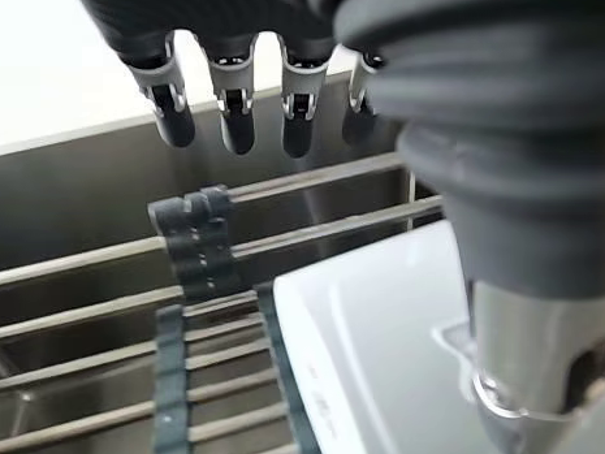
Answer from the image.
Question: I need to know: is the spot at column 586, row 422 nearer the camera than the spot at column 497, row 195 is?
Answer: No

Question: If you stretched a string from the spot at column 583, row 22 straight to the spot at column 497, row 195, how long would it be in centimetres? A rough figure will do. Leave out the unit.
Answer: 2

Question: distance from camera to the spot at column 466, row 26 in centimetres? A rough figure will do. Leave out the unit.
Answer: 5

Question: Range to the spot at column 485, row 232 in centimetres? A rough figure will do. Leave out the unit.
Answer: 6

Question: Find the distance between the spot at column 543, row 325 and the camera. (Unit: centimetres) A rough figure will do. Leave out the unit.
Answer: 7

